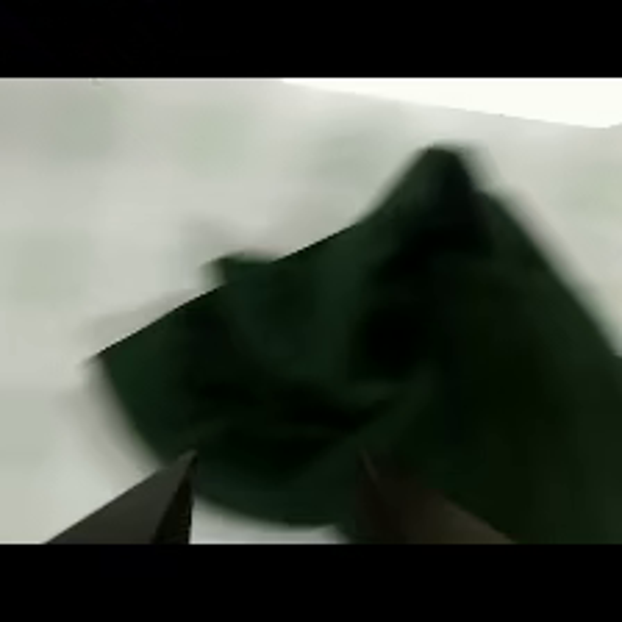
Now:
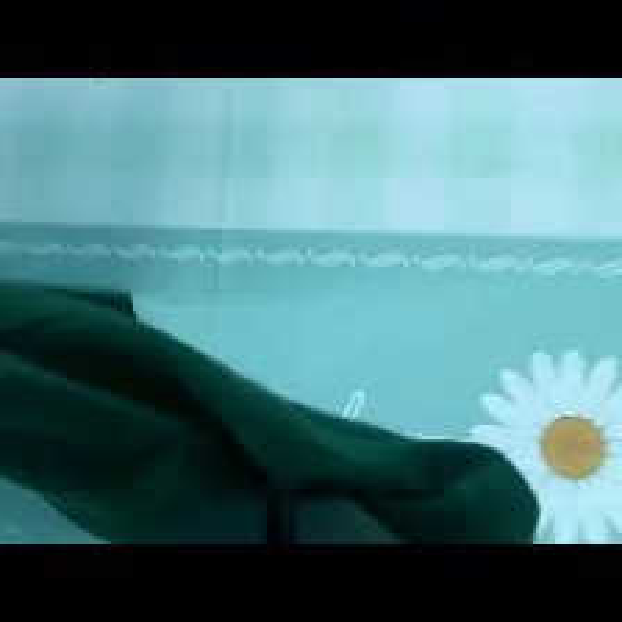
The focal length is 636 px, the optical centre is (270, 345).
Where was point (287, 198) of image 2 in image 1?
out of view
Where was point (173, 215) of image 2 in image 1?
out of view
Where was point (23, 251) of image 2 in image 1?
out of view
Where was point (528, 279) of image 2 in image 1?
out of view
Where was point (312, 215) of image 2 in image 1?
out of view
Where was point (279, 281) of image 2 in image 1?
out of view
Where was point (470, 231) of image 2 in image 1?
out of view
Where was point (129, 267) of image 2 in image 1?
out of view
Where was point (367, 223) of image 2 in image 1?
out of view
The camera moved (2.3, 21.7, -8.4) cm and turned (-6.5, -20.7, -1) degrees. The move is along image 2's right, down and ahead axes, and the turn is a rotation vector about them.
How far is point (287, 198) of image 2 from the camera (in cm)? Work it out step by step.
In image 1: out of view, so can't triangulate
Estimated depth ≈ 44.6 cm
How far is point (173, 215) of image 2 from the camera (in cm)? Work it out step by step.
In image 1: out of view, so can't triangulate
Estimated depth ≈ 46.0 cm
